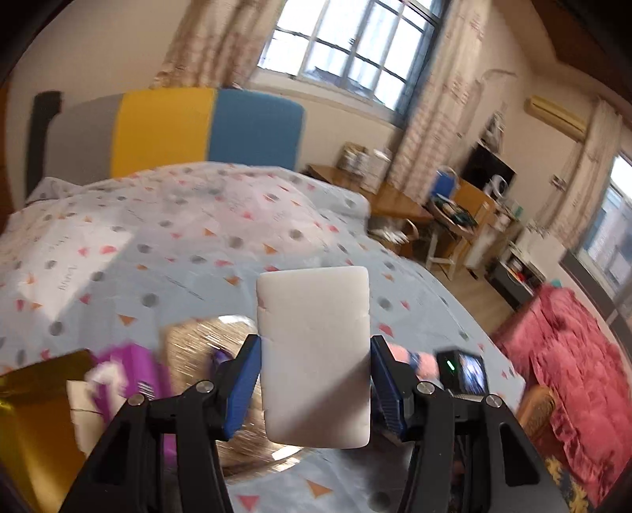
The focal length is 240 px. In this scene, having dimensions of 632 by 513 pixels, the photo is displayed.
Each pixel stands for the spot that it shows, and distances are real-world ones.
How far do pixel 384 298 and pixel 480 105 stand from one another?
1799 mm

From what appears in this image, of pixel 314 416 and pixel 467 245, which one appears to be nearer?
pixel 314 416

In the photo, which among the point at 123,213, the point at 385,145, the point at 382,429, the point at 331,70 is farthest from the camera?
the point at 385,145

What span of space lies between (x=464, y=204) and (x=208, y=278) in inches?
84.73

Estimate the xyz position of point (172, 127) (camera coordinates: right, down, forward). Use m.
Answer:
(-0.514, -0.537, 0.648)

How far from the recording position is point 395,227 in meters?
1.147

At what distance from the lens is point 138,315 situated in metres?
0.324

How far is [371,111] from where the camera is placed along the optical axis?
124.9 cm

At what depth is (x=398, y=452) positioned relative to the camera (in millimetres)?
270

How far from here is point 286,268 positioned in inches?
20.56

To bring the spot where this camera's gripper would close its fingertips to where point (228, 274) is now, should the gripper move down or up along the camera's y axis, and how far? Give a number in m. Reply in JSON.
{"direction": "up", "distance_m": 0.037}

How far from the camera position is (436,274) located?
73.78 inches

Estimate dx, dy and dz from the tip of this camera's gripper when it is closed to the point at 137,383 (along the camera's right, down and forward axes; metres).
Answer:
(-0.137, 0.050, 0.008)

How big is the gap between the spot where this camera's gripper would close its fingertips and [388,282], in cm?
51.5

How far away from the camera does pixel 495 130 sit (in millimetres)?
1130

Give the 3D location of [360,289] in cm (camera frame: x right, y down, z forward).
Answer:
(2.4, 0.7, 12.4)

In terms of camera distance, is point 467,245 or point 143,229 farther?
point 467,245

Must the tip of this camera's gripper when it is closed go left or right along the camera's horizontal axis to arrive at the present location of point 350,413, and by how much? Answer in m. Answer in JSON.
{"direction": "right", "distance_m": 0.019}

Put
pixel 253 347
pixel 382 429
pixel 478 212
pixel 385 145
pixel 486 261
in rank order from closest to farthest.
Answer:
1. pixel 253 347
2. pixel 382 429
3. pixel 385 145
4. pixel 478 212
5. pixel 486 261

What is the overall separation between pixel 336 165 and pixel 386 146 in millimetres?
393

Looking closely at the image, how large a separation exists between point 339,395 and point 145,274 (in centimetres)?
44.7

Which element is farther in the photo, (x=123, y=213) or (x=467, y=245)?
(x=467, y=245)

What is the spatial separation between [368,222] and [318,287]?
1.090 m

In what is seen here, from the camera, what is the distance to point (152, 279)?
15.32 inches

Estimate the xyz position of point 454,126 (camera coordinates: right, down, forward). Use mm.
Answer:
(931, -987, 1186)

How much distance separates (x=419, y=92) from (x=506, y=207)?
166.2cm

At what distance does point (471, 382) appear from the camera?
202 mm
